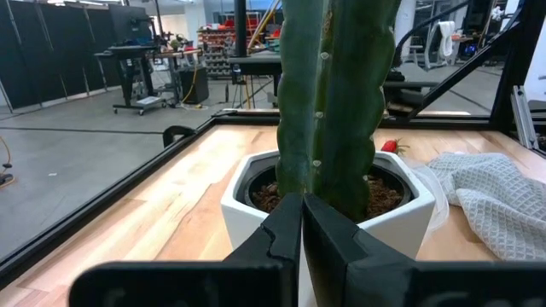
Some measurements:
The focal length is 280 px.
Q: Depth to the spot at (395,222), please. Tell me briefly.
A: That's 15.6 cm.
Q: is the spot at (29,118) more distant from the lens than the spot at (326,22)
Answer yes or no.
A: yes
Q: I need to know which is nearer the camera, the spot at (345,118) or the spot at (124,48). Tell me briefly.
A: I'd say the spot at (345,118).
